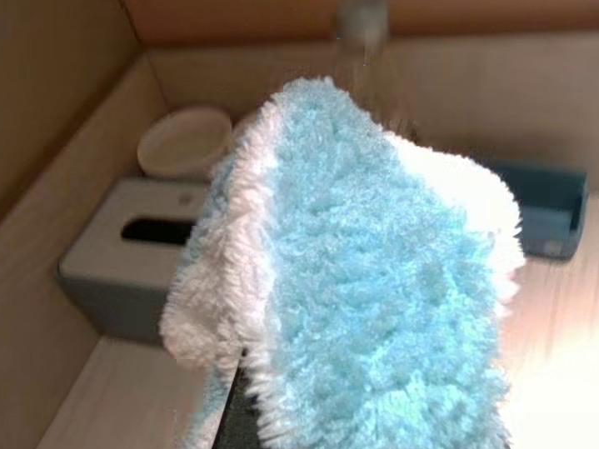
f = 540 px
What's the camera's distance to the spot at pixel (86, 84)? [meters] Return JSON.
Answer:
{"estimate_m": 0.461}
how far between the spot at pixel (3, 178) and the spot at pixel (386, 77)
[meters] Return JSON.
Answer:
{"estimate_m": 0.277}
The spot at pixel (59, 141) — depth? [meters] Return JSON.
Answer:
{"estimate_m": 0.433}
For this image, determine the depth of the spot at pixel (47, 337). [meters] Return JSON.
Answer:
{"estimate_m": 0.413}
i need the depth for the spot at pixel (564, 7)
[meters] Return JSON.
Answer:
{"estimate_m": 0.395}
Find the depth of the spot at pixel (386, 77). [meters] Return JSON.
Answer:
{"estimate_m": 0.330}
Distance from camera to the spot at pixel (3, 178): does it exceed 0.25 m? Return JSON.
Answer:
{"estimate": true}
